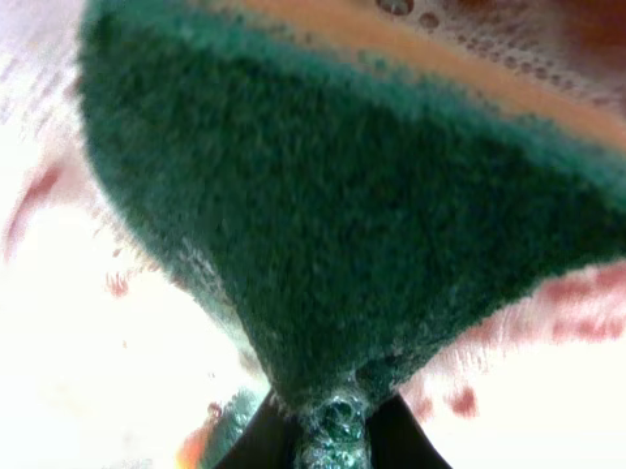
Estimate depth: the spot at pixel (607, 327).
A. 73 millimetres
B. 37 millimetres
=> A.
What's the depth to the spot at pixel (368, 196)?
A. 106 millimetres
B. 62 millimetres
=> B.
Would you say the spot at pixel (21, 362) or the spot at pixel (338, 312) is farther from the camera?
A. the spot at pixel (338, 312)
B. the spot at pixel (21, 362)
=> B.
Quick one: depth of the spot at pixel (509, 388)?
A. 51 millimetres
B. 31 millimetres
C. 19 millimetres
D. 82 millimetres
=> D.
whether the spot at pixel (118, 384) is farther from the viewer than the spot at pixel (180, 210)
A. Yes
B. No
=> A.
